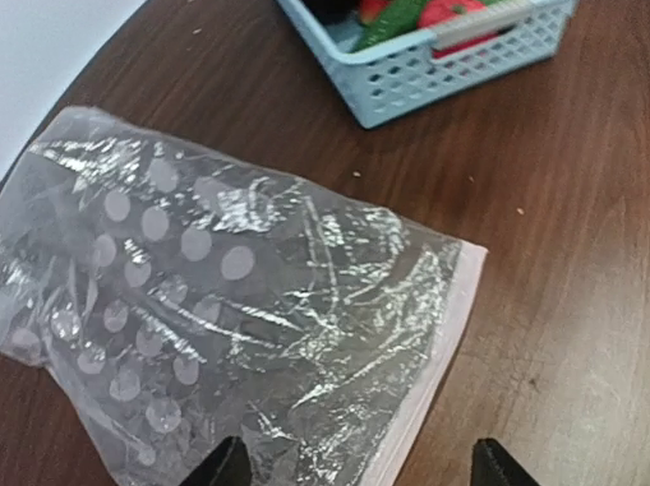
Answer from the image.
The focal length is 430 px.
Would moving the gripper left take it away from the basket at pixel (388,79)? Yes
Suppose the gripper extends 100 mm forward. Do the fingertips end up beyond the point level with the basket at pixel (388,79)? No
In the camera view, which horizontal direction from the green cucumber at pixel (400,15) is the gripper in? Left
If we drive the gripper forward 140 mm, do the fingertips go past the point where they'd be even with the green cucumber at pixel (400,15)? No
